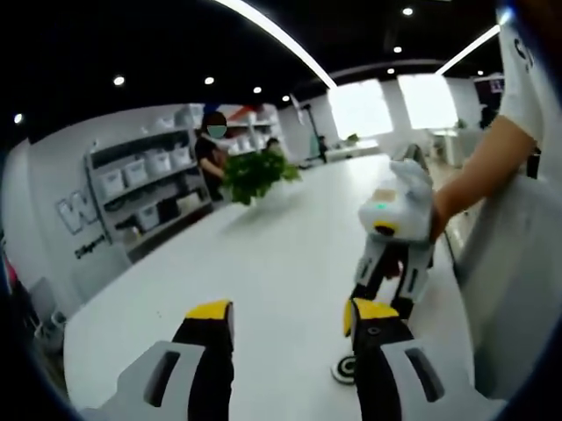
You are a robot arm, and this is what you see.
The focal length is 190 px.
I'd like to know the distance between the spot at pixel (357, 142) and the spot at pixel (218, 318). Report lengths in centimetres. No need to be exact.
447 centimetres.
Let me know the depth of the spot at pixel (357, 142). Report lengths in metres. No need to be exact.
3.85 metres.
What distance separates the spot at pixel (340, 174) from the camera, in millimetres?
1180 millimetres.
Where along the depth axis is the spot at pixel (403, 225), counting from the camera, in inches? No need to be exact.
6 inches.
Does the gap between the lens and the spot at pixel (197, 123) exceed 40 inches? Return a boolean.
True
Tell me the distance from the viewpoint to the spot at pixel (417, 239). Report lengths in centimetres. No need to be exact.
15 centimetres.
